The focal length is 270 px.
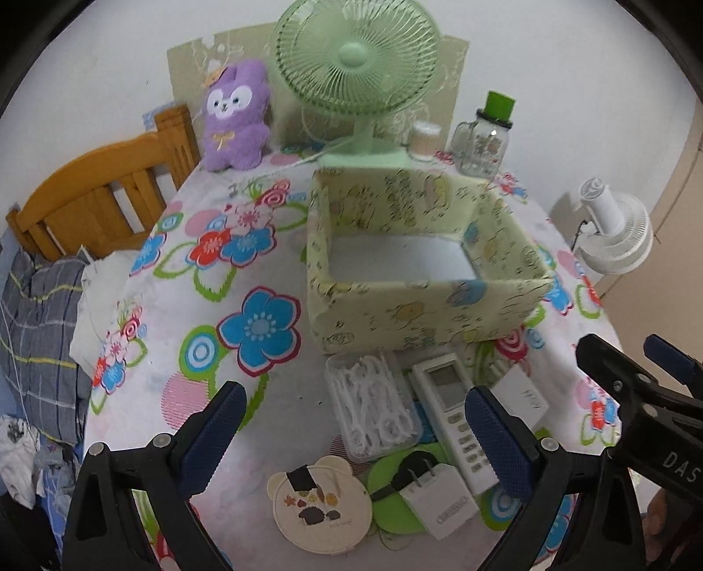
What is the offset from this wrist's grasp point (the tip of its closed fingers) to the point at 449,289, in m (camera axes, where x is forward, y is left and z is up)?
(0.033, -0.060, 0.046)

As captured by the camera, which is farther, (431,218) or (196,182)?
(196,182)

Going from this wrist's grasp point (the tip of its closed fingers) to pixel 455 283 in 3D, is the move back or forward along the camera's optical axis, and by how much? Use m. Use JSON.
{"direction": "forward", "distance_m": 0.034}

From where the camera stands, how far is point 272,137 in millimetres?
473

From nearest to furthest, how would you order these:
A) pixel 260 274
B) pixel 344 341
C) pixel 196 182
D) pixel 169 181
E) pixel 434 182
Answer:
pixel 344 341
pixel 434 182
pixel 260 274
pixel 196 182
pixel 169 181

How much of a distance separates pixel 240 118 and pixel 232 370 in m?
0.410

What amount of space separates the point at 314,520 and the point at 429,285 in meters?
0.185

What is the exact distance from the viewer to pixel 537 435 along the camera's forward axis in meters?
0.198

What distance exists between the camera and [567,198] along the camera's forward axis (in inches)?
24.38

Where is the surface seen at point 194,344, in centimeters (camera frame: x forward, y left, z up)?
(23.5, 16.0, -3.7)

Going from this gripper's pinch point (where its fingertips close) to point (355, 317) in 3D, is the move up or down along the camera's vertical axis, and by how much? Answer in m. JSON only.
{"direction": "up", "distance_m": 0.028}

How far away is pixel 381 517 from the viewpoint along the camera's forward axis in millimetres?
158

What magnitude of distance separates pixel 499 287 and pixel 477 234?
0.457ft

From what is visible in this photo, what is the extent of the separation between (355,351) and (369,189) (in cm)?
16.3

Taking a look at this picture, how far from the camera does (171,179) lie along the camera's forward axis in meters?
0.490

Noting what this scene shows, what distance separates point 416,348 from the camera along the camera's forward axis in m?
0.245

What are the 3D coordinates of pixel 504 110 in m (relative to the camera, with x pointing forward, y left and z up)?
(0.322, -0.260, 0.341)

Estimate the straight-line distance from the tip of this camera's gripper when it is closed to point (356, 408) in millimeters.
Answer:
85

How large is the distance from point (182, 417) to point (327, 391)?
13.9 centimetres

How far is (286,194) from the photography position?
37.6 cm

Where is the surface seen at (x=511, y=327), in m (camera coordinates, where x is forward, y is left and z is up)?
(0.233, -0.154, -0.020)

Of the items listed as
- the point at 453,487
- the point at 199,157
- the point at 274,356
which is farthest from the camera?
the point at 199,157

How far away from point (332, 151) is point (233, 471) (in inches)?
19.34

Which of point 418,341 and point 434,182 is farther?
point 434,182

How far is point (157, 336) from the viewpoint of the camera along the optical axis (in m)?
0.234

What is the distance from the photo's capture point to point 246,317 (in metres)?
0.256

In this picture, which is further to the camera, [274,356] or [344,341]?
[274,356]
